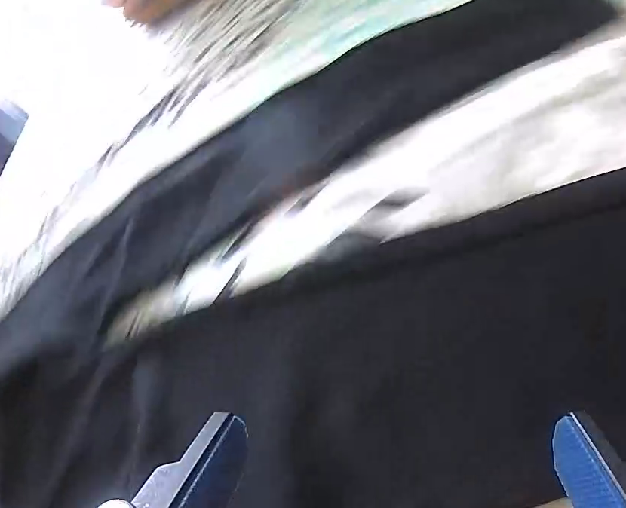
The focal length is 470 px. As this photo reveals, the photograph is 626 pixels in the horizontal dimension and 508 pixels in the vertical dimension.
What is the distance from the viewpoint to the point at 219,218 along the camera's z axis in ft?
1.23

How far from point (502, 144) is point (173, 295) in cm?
25.8

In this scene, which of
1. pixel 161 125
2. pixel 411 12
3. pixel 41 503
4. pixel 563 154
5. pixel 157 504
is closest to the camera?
pixel 157 504

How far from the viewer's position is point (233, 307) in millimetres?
294

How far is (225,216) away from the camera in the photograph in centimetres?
37.1

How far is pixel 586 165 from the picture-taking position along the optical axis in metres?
0.22

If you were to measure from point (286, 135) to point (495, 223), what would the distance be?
225 millimetres

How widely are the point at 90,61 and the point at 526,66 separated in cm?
137.1

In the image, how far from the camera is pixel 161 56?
2.672 ft

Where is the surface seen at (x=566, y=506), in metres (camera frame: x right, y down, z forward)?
(0.096, 0.099, 0.142)

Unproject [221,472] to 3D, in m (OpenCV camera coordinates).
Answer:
(-0.023, 0.050, 0.098)

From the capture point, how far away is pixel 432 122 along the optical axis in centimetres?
30.6

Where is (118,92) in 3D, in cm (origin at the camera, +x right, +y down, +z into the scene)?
(-39.3, -32.0, 82.4)

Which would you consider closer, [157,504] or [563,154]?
[157,504]

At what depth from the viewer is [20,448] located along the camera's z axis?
13.21 inches

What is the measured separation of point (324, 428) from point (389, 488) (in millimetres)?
46

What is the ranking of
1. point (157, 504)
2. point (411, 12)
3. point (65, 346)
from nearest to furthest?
point (157, 504) → point (65, 346) → point (411, 12)

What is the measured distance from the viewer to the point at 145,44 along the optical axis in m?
0.95

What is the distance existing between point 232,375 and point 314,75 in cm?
31.0

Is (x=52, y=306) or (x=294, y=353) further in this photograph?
(x=52, y=306)

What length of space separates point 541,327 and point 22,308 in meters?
0.60

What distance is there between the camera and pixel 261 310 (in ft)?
0.92

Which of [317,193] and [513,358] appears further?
[317,193]
